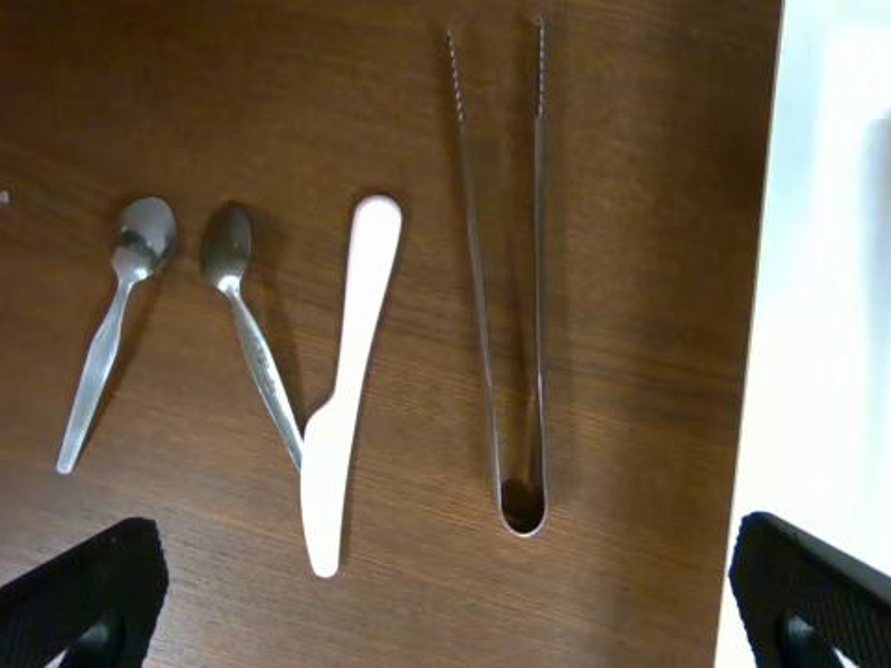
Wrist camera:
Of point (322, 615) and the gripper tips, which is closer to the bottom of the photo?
Point (322, 615).

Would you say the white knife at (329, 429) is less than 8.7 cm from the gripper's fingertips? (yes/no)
No.

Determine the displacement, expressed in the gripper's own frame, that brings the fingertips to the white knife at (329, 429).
5.6 cm to the left / 8.9 cm down / 15.9 cm forward.

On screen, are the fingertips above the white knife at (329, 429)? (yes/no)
No.

